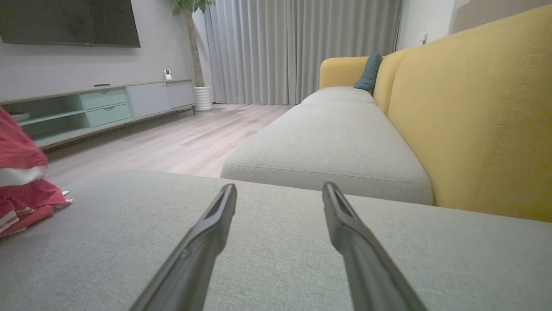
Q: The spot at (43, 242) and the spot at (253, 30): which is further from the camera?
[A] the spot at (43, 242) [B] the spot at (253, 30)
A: [B]
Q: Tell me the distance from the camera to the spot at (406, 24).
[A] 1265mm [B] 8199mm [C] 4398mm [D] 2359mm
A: [D]
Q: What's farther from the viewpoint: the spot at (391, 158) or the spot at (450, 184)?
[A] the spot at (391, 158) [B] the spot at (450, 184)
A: [A]
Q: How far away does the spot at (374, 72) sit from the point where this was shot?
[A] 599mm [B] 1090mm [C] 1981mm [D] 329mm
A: [C]
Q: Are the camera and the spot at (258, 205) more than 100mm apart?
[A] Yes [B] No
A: [A]
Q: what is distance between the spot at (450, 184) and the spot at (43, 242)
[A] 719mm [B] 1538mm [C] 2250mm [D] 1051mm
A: [A]
